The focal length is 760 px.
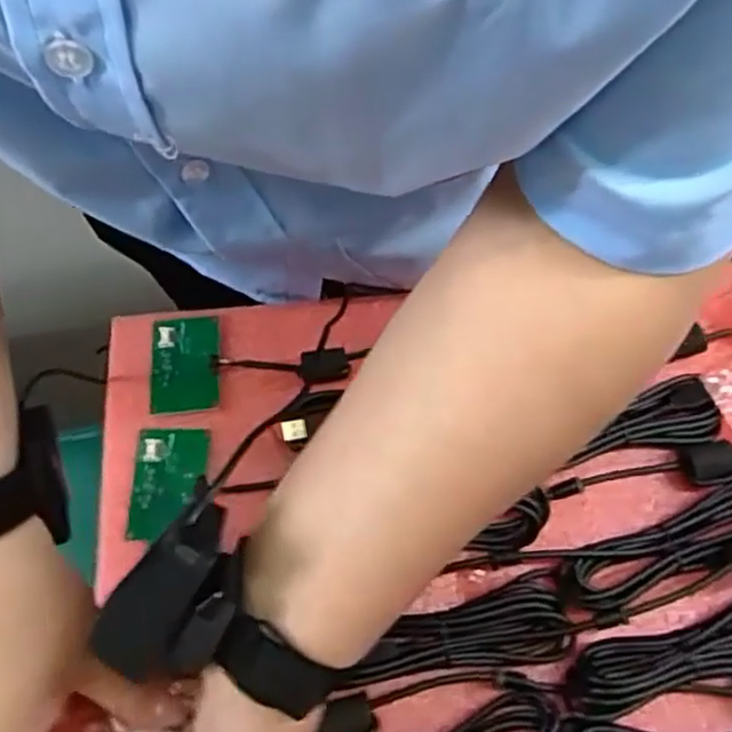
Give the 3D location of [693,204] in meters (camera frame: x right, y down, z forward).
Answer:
(0.102, -0.050, 0.231)

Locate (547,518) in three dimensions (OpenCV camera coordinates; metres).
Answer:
(0.109, 0.091, 0.462)

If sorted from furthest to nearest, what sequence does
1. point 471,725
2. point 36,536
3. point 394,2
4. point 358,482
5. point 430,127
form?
point 471,725 > point 36,536 > point 358,482 > point 430,127 > point 394,2

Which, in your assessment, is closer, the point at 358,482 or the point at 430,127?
the point at 430,127

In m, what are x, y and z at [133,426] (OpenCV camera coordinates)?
(-0.148, 0.038, 0.491)

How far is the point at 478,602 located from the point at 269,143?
1.069 feet

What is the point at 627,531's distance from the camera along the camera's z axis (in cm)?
46.4

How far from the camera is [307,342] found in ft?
1.70

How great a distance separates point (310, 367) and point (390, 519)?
215 millimetres

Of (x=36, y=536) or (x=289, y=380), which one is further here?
(x=289, y=380)

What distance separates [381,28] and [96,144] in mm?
138

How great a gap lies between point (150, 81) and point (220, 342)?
0.33m

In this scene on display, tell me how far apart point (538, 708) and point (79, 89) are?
0.38m

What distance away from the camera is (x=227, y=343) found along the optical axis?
0.52 metres

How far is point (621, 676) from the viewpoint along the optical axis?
0.42m

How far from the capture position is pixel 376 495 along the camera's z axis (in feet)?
0.94

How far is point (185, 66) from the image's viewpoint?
18.5 centimetres

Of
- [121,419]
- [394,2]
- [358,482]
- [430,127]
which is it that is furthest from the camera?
[121,419]

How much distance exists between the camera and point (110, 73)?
194 mm

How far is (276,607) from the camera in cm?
30.6

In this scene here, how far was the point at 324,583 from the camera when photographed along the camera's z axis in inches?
11.61

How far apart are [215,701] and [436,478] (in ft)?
0.45

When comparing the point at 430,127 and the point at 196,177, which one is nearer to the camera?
the point at 430,127
